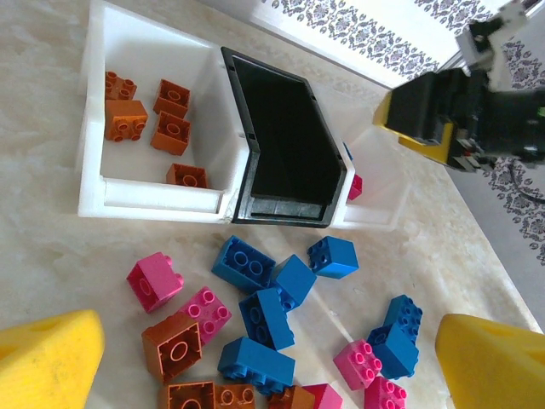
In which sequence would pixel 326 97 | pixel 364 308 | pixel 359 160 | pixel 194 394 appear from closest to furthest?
pixel 194 394
pixel 364 308
pixel 326 97
pixel 359 160

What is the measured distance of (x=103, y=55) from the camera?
0.816 ft

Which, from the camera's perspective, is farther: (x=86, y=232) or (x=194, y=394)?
(x=86, y=232)

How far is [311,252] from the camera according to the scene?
36.5 cm

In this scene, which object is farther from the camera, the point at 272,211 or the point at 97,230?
the point at 272,211

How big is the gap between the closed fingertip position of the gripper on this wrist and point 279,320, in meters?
0.180

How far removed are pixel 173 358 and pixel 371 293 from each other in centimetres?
25.2

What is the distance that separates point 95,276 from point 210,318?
3.47 inches

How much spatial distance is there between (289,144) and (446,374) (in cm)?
34.7

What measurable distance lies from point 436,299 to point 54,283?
449mm

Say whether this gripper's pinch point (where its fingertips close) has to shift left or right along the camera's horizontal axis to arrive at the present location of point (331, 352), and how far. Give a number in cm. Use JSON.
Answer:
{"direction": "right", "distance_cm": 6.1}

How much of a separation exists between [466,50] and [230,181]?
0.247 m

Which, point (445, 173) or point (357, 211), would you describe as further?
point (445, 173)

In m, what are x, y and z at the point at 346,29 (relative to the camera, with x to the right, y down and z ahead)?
(0.161, -0.361, 0.674)

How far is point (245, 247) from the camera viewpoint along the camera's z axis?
0.299 meters

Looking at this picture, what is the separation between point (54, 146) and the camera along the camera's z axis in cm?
27.3

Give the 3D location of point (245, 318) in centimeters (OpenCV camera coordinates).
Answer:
(-1.8, 9.4, 28.3)

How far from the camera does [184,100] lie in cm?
35.7

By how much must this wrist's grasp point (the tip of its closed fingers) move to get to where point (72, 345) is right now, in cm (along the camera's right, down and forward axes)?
(-4.8, -0.1, -1.3)

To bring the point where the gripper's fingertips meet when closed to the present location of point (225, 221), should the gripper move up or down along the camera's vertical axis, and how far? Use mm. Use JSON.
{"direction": "up", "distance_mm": 22}

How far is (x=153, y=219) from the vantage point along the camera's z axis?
0.944 feet

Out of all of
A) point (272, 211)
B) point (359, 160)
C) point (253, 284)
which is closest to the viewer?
point (253, 284)

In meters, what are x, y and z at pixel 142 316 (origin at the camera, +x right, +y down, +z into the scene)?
(-0.090, 0.079, 0.242)

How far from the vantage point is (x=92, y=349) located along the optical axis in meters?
0.090

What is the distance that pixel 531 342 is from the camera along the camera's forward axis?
2.87 inches

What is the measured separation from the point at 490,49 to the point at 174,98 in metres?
0.302

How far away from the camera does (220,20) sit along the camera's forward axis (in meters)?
0.541
